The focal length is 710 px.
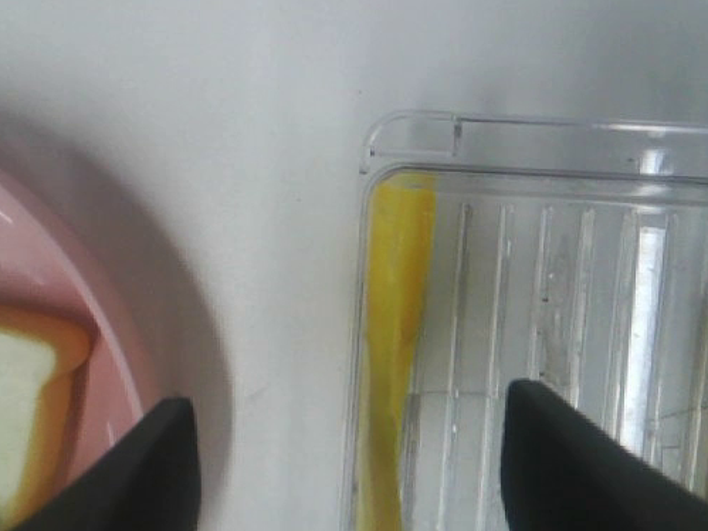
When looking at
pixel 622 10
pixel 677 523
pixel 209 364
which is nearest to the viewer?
pixel 677 523

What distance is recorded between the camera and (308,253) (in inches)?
7.83

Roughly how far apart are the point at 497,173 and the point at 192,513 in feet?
0.389

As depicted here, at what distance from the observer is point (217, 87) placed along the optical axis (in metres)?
0.194

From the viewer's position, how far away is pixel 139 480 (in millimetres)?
90

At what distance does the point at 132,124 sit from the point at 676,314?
6.16 inches

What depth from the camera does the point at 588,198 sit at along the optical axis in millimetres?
191

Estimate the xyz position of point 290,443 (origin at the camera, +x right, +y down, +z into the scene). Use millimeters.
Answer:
(-19, 52, 207)

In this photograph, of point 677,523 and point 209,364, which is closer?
point 677,523

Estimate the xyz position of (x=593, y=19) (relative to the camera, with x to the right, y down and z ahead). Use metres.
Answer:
(0.062, -0.063, 0.185)

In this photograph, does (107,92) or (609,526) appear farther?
(107,92)

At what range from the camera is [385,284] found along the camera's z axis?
0.596 ft

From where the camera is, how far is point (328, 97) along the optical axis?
19.3 centimetres

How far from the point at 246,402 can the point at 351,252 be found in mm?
54

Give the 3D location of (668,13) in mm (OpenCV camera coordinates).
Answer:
(80, -64, 183)

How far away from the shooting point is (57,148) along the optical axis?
0.659 feet

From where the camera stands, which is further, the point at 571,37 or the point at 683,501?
the point at 571,37

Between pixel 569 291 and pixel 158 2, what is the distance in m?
0.137

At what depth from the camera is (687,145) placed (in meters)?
0.187

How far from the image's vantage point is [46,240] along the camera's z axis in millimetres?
173

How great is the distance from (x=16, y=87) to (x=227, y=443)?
11.8 cm

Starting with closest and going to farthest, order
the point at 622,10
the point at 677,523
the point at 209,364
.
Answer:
the point at 677,523 → the point at 622,10 → the point at 209,364
